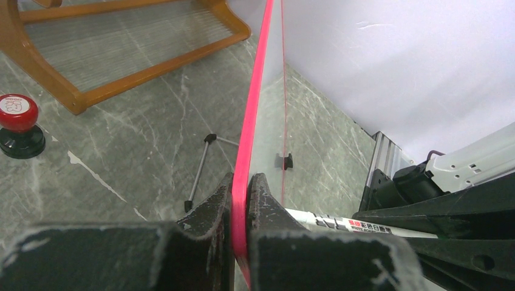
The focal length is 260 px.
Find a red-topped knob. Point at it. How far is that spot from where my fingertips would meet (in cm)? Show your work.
Where the fingertips would meet: pixel (246, 178), depth ≈ 14.9 cm
Red-topped knob: pixel (18, 107), depth ≈ 26.4 cm
Ahead = object depth - fingertip depth = 26.4 - 14.9 = 11.5 cm
Right of the fingertips ≈ -23.7 cm
Down from the fingertips ≈ -5.8 cm
Distance = √(ahead² + right² + down²) = √(11.5² + (-23.7)² + (-5.8)²) = 27.0 cm
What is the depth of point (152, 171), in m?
0.379
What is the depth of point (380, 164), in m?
0.702
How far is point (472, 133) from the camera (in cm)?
70.0
